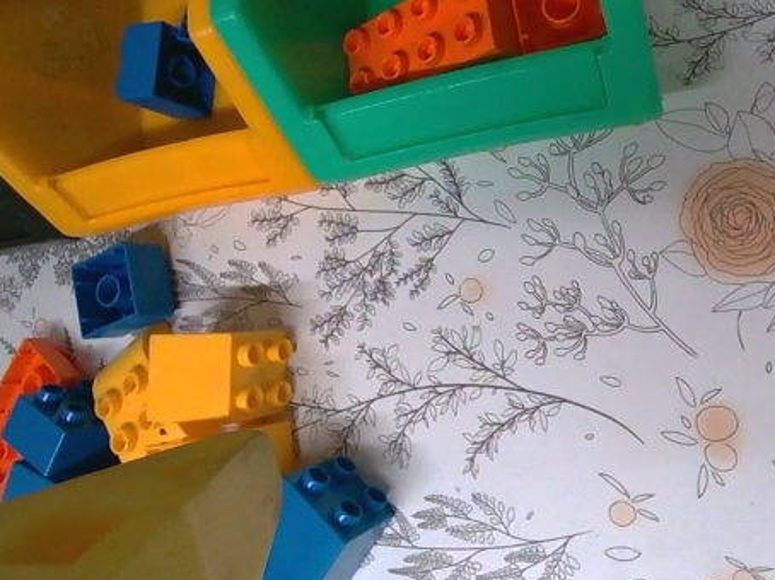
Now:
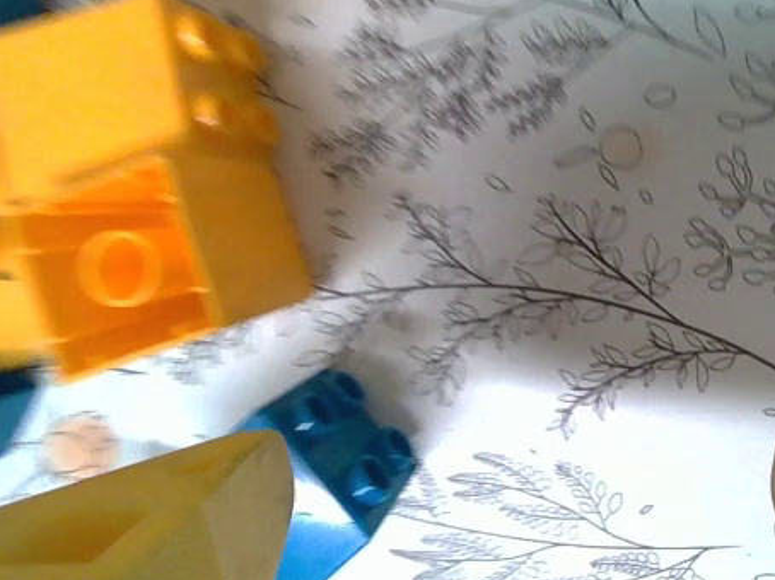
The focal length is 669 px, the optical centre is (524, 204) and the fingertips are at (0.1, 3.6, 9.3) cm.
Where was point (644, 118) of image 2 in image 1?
[479, 270]
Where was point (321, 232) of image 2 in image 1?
[323, 376]
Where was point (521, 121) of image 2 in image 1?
[415, 288]
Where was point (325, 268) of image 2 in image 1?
[327, 397]
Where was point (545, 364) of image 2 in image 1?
[454, 431]
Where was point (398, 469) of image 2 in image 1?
[375, 510]
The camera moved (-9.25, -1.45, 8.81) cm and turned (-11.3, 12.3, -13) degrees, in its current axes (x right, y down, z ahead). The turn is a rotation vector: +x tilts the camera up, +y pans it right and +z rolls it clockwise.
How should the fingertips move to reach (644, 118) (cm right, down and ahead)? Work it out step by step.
Same point in image 1: (479, 270)
Lens distortion: small
Without the rotation = (479, 270) rotated by (11.3, -12.3, 13) degrees = (332, 109)
Parallax in x = 332 - 644 = -312 px
Pixels from centre = 332 - 524 = -192 px
Depth = (focal length * move right - pixels from centre * move ahead) / parallax = (669 * (-9.25) - (-192) * 8.81) / (-312) = (-6188.25 - (-1691.52)) / (-312) = -4496.73 / (-312) = 14.4 cm
Right of the camera = (x - centre x) * depth / focal length = (644 - 524) * 14.4 / 669 = 2.6 cm
Down from the camera = (y - centre y) * depth / focal length = (118 - 204) * 14.4 / 669 = -1.9 cm
Offset = (right, down, depth) - fingertips = (2.6, -1.9, 14.4) - (0.1, 3.6, 9.3) = (2.5, -5.5, 5.1) cm
Between the fingers? no
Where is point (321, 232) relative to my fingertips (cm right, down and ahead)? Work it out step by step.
Same point in image 1: (323, 376)
Lens distortion: small
Without the rotation = (323, 376) rotated by (11.3, -12.3, 13) degrees = (139, 181)
Parallax in x = 139 - 321 = -182 px
Pixels from centre = 139 - 524 = -385 px
Depth = (focal length * move right - pixels from centre * move ahead) / parallax = (669 * (-9.25) - (-385) * 8.81) / (-182) = (-6188.25 - (-3391.85)) / (-182) = -2796.4 / (-182) = 15.4 cm
Right of the camera = (x - centre x) * depth / focal length = (321 - 524) * 15.4 / 669 = -4.7 cm
Down from the camera = (y - centre y) * depth / focal length = (232 - 204) * 15.4 / 669 = 0.6 cm
Offset = (right, down, depth) - fingertips = (-4.7, 0.6, 15.4) - (0.1, 3.6, 9.3) = (-4.8, -3.0, 6.1) cm
Between the fingers? no
